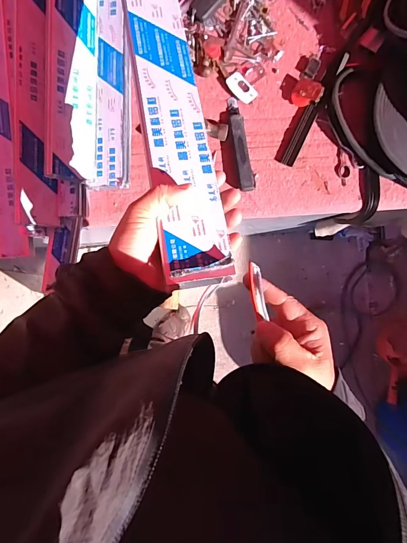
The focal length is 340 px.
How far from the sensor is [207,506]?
0.787ft

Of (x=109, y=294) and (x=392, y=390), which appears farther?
(x=392, y=390)

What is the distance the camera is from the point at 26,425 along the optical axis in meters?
0.196

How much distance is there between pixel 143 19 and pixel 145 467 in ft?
1.457

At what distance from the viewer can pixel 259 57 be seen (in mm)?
615

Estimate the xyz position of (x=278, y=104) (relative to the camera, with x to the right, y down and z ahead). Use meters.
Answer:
(0.139, -0.309, 0.628)

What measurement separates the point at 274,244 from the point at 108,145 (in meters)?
0.932

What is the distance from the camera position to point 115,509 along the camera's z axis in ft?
0.441

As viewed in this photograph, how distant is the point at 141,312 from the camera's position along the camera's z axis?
332mm

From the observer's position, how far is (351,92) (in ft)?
2.058

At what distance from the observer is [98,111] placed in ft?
1.757

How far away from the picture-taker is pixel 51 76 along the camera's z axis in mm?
488

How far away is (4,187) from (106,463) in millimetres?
552

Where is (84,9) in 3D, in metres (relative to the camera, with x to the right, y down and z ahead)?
(-0.179, -0.395, 0.512)

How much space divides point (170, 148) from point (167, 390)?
25.1 centimetres

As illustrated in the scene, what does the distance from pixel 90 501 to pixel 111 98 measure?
551 mm

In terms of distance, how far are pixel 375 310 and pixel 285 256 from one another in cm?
44.4

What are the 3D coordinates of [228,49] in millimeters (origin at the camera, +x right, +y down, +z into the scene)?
(45, -391, 600)

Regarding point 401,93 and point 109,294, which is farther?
point 401,93

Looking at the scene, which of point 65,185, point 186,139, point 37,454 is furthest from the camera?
point 65,185

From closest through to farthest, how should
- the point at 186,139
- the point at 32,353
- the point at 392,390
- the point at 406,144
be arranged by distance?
the point at 32,353 < the point at 186,139 < the point at 406,144 < the point at 392,390

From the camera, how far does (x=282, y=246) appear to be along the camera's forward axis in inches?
53.37

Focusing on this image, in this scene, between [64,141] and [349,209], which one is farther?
[349,209]
